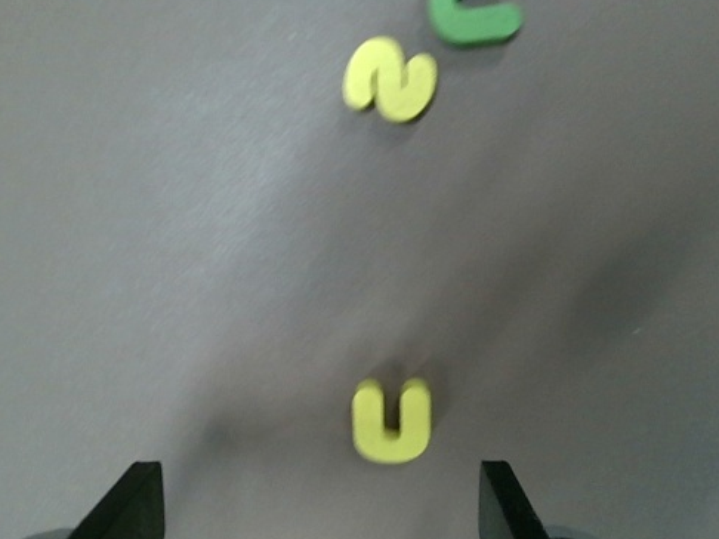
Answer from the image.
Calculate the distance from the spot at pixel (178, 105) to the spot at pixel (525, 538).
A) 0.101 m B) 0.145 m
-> B
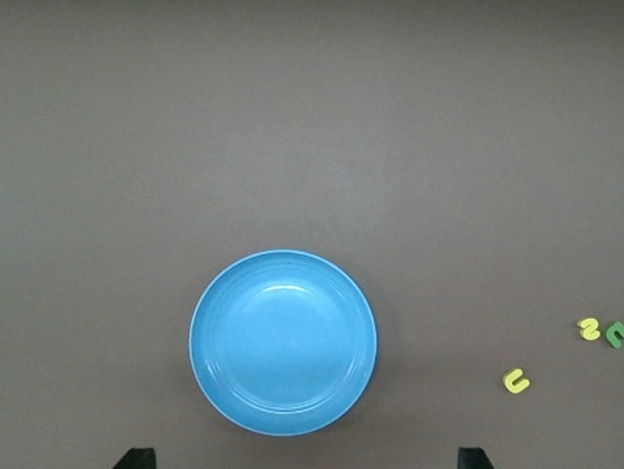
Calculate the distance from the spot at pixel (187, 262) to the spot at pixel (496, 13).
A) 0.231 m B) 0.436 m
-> B
